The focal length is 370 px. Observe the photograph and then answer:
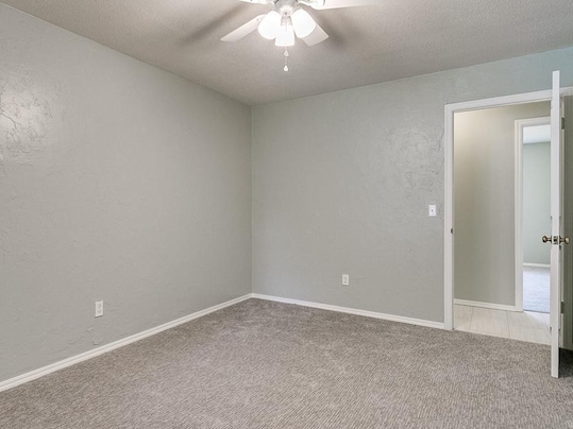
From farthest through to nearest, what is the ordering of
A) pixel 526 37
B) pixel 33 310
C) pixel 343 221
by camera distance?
pixel 343 221 > pixel 526 37 > pixel 33 310

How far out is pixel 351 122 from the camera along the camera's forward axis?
389cm

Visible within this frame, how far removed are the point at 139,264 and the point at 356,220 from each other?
218cm

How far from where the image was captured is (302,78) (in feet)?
11.5

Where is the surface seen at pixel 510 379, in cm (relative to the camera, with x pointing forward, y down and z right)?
(245, 107, 145)

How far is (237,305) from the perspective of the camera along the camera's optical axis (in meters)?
4.14

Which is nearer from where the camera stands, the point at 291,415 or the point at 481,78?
the point at 291,415

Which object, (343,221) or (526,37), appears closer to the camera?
(526,37)

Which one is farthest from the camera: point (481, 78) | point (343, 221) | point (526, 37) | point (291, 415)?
point (343, 221)

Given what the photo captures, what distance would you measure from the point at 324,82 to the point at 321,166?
89 centimetres

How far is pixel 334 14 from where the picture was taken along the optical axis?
2.36 meters

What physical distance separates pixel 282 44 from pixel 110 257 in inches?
80.1

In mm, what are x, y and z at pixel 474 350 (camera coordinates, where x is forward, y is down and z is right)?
(2934, 1063, 1460)

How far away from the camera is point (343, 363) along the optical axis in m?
2.66

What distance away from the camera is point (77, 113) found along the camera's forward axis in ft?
8.48

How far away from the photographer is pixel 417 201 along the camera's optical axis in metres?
3.59

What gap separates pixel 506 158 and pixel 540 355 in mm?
2093

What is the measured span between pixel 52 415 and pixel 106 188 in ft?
5.14

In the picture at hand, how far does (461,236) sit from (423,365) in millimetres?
2109

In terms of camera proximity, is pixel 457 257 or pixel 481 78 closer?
pixel 481 78

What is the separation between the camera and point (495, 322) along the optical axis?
366 cm

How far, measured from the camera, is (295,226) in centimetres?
426

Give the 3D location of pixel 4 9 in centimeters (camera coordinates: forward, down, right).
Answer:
(217, -126, -173)
